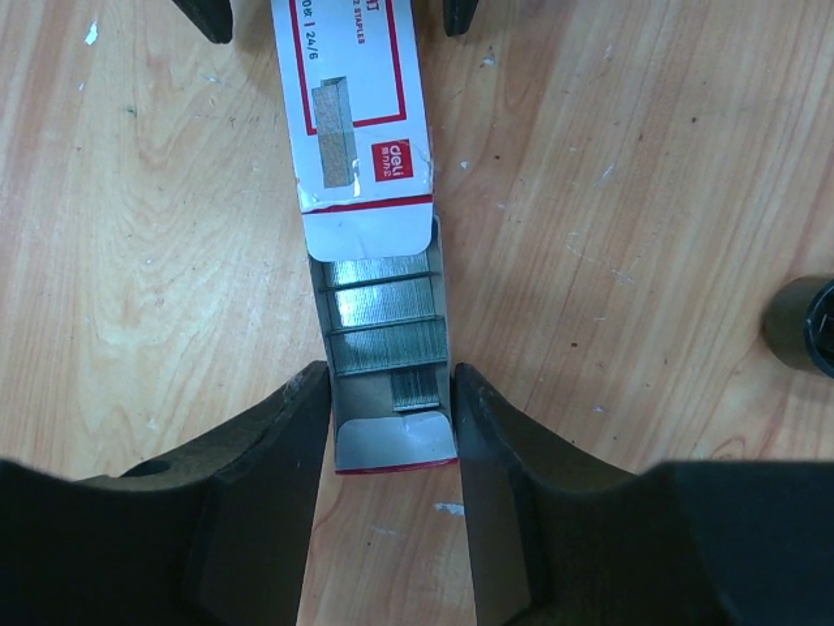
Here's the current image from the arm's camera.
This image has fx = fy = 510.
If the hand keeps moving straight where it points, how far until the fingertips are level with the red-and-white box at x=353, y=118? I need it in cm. That'd be 4.2 centimetres.
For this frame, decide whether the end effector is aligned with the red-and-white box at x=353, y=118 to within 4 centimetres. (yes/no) no
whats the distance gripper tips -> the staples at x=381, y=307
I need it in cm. The gap is 2.1 centimetres.
